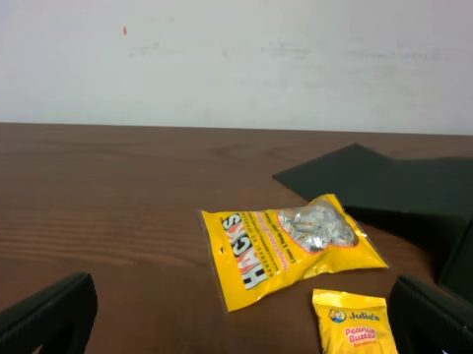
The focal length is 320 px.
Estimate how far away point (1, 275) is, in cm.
30.2
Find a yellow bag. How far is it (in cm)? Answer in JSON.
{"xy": [275, 247], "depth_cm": 30.1}
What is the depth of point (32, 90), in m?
0.606
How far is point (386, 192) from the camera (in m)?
0.404
